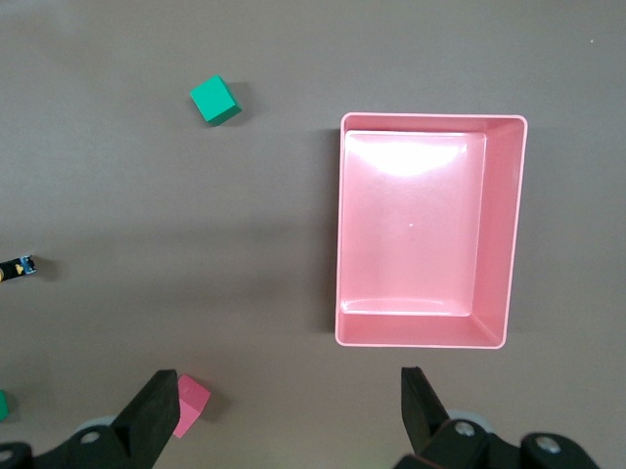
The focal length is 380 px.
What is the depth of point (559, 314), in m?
0.623
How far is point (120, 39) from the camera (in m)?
0.570
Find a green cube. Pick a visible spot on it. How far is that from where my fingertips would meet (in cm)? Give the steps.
Where the fingertips would meet: pixel (290, 373), depth ≈ 16.4 cm
Green cube: pixel (216, 103), depth ≈ 53.7 cm
Ahead = object depth − fingertip depth = 53.7 − 16.4 = 37.3 cm
Right of the fingertips ≈ -13.0 cm
Down from the fingertips ≈ -24.9 cm
Distance = √(ahead² + right² + down²) = √(37.3² + (-13.0)² + (-24.9)²) = 46.7 cm
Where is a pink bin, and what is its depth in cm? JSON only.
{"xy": [431, 183], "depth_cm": 59.2}
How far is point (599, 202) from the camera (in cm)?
58.9
